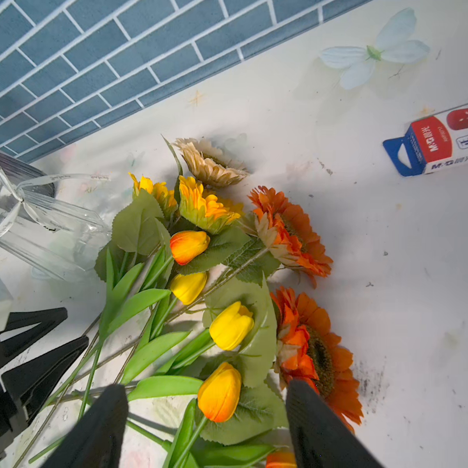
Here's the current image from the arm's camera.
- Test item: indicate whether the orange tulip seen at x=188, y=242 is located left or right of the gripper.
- left
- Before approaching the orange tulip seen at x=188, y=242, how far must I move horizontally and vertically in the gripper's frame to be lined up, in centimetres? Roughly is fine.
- 1 centimetre to the left, then 4 centimetres down
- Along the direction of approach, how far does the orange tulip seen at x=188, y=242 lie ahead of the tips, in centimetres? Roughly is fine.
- 19 centimetres
